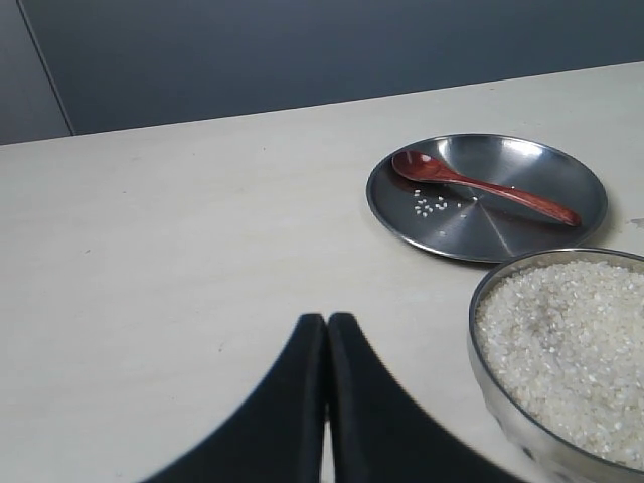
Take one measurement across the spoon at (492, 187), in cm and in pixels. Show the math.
Actual size ≈ 17.0 cm
Edges: (392, 159), (574, 211)
Apparent size = √((574 - 392)² + (211 - 159)²) = 189 px
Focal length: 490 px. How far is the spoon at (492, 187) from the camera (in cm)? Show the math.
Depth = focal length · actual size / apparent size = 490 · 17.0 / 189 = 44.1 cm
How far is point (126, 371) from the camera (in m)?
0.326
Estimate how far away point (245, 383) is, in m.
0.311
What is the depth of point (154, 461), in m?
0.275
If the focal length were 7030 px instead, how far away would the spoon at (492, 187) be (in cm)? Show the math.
Depth = focal length · actual size / apparent size = 7030 · 17.0 / 189 = 632.3 cm
